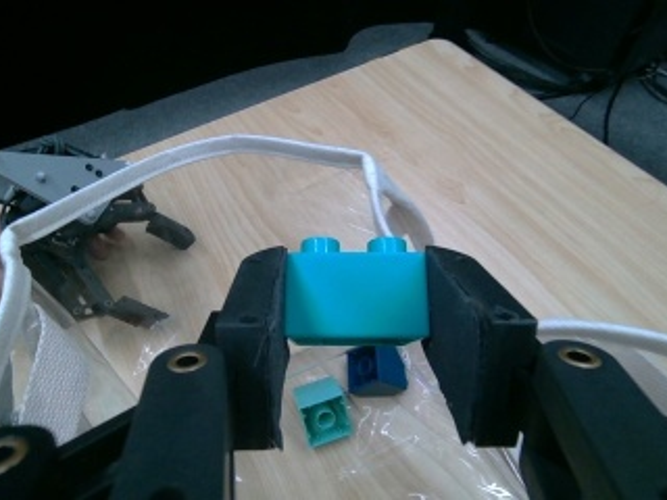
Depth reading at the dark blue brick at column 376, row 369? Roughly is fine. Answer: The dark blue brick at column 376, row 369 sits about 32 cm away.
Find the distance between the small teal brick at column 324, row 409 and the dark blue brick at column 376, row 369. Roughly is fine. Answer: approx 5 cm
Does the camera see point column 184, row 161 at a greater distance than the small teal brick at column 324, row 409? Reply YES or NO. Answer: NO
